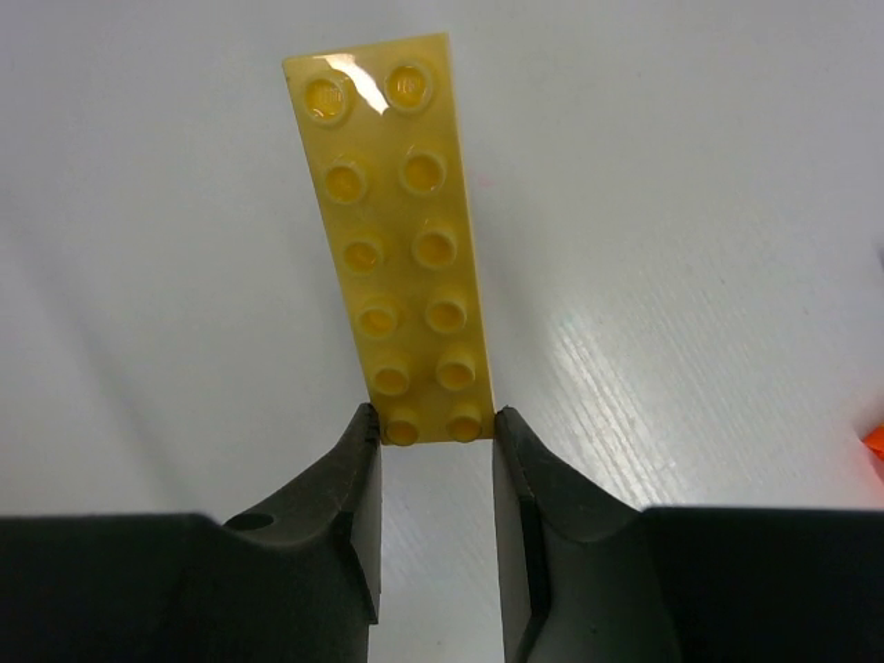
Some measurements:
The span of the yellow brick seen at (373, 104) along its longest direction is 9.0 centimetres.
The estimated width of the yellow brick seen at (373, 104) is 3.0 centimetres.
